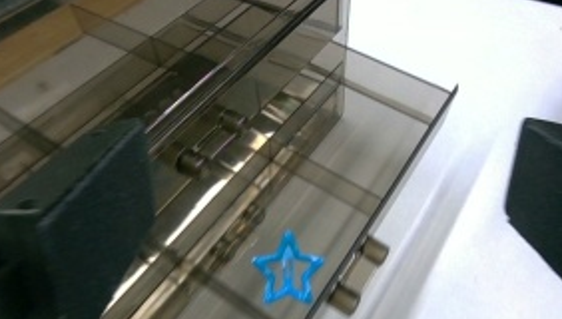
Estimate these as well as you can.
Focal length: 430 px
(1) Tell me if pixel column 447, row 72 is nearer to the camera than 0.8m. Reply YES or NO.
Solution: YES
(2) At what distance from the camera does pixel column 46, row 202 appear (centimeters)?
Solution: 6.5cm
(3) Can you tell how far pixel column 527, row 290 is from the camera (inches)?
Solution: 8.5in
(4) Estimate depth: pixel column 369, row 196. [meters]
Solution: 0.258m
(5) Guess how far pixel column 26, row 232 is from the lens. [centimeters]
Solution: 6.2cm
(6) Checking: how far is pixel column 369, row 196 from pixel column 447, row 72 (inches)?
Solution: 5.3in
